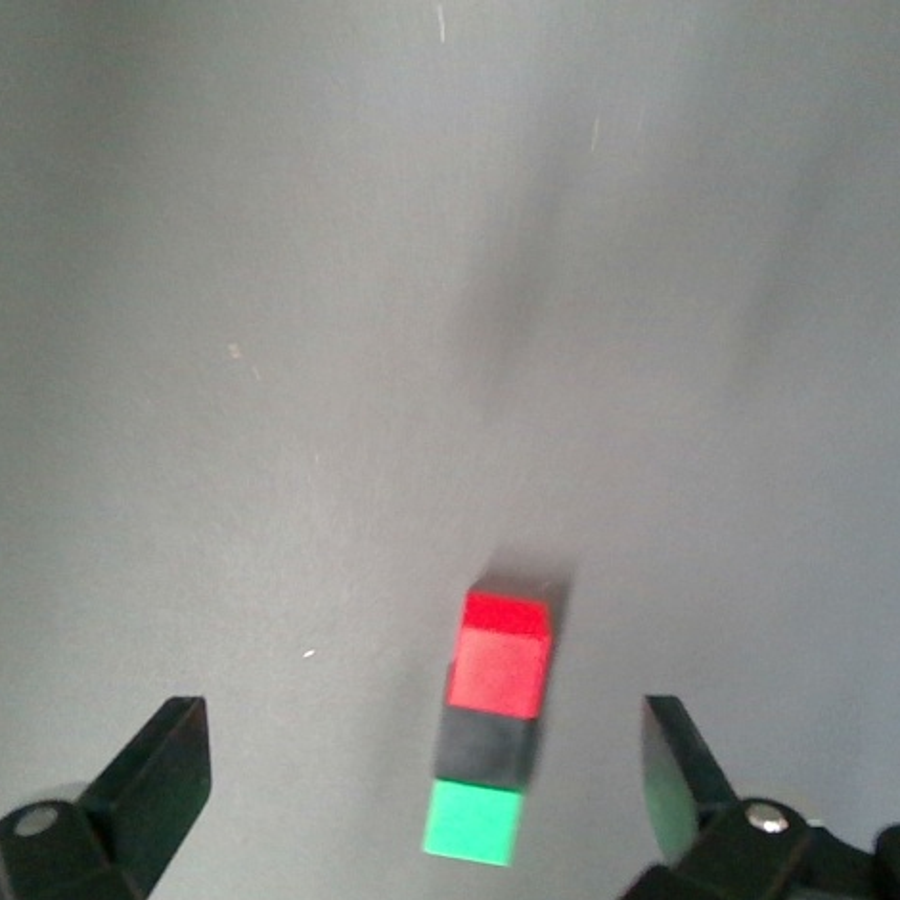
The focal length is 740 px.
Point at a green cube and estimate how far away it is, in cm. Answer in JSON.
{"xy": [473, 818], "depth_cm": 29.6}
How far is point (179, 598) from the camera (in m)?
0.319
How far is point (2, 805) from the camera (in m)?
0.343
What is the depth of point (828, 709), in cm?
31.7
